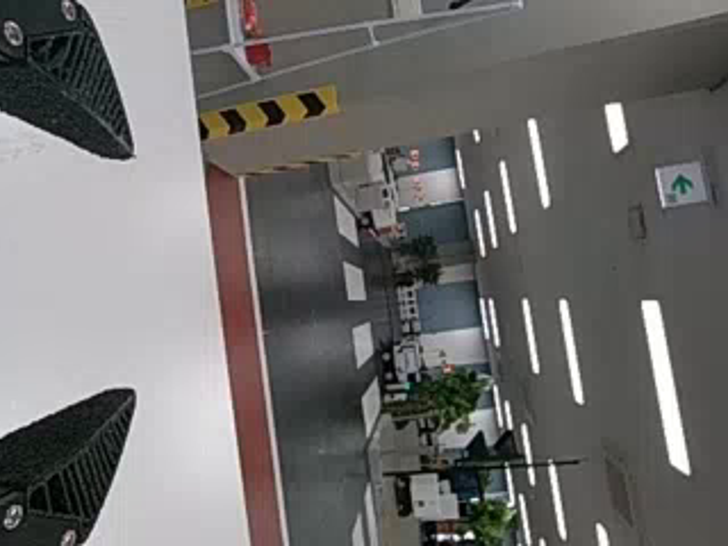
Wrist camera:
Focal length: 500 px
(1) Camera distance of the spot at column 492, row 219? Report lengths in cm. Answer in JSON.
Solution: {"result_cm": 835}
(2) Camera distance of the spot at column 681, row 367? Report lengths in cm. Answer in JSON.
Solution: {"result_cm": 352}
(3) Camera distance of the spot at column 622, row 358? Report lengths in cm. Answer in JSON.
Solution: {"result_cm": 459}
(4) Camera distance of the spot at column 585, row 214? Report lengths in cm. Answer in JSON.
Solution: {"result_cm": 503}
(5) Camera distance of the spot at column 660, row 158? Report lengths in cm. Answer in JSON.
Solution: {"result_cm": 338}
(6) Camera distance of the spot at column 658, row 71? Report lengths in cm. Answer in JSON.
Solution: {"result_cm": 241}
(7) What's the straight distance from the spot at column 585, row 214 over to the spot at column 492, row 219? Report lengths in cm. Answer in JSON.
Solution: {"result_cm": 334}
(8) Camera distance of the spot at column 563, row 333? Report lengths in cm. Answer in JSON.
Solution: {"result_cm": 646}
